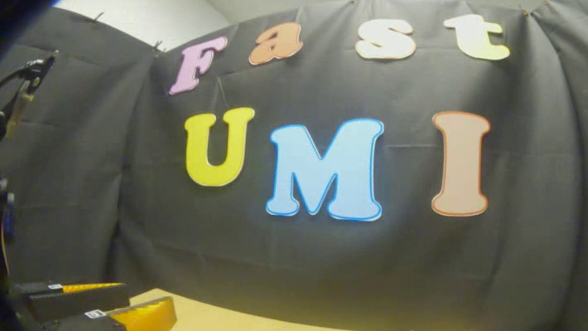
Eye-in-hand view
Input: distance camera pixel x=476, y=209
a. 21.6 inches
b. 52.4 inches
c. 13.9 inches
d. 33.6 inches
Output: a. 21.6 inches
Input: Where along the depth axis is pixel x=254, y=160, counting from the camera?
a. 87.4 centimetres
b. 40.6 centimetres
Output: a. 87.4 centimetres
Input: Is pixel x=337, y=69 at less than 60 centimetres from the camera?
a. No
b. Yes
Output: a. No
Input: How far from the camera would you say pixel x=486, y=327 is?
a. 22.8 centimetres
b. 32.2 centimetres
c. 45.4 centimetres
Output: c. 45.4 centimetres
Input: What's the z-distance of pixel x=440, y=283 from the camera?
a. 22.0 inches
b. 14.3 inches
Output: a. 22.0 inches
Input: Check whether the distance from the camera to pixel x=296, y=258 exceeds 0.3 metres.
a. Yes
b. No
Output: a. Yes
